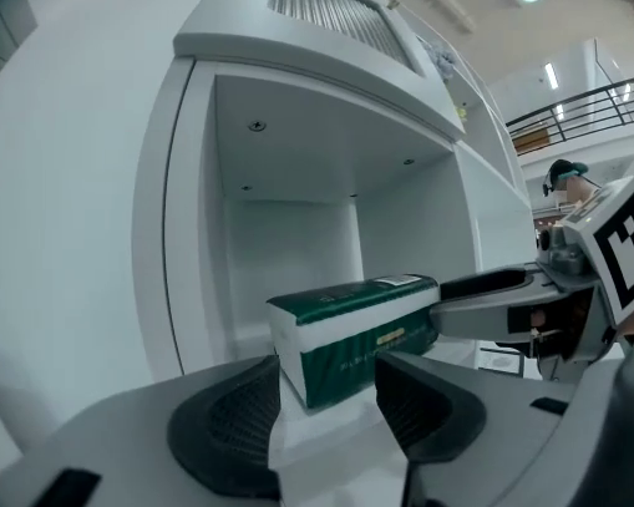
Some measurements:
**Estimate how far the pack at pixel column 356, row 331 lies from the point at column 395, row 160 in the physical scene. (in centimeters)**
21.5

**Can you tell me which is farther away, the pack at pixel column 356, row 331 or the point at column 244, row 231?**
point at column 244, row 231

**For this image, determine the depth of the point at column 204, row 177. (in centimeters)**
10.5

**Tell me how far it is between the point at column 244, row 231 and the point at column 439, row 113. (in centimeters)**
32.0

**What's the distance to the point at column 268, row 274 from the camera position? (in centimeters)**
32.5

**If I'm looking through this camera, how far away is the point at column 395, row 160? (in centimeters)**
22.0

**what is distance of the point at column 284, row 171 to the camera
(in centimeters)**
23.9

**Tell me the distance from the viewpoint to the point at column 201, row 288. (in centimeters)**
8.2

